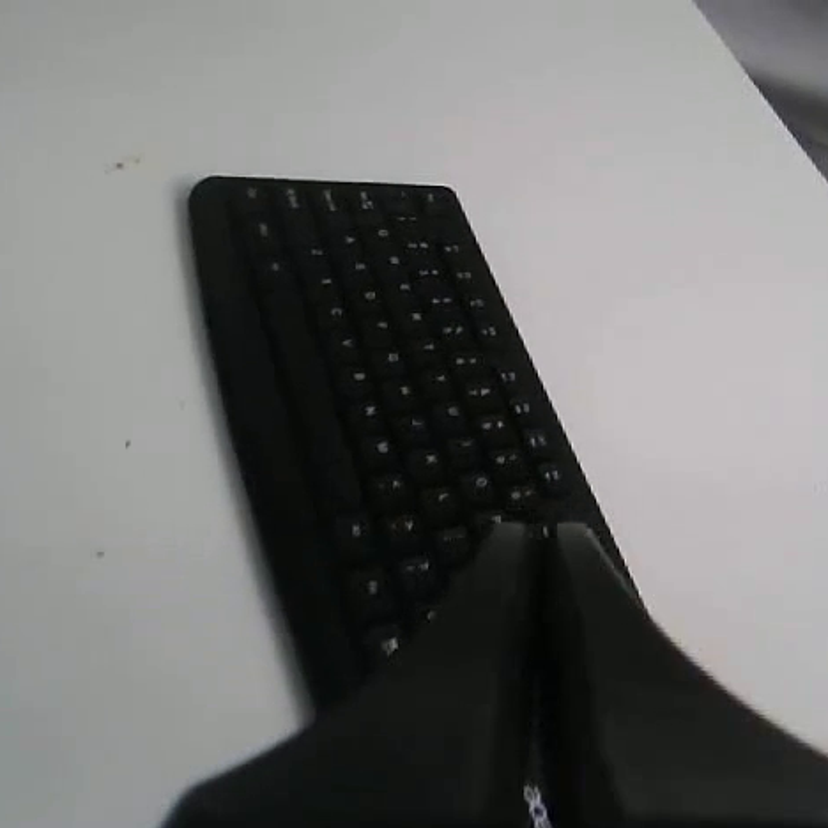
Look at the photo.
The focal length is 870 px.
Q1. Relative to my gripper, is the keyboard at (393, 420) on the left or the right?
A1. Left.

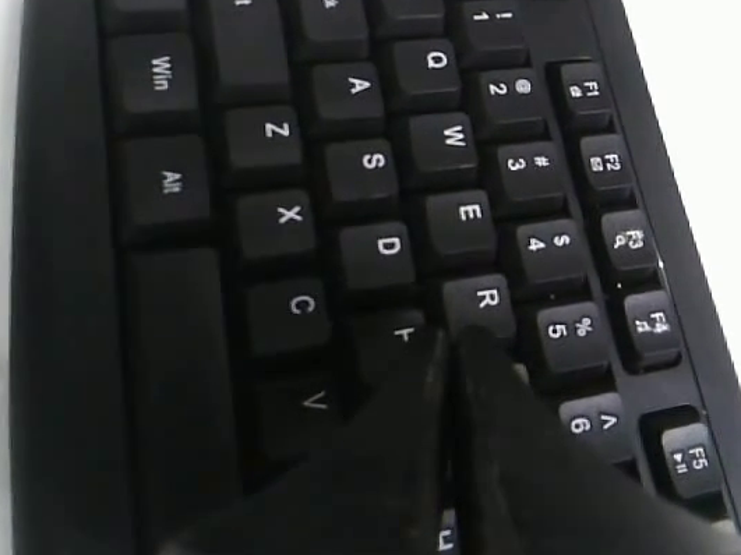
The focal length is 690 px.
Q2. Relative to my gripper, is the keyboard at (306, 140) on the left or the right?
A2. Left.

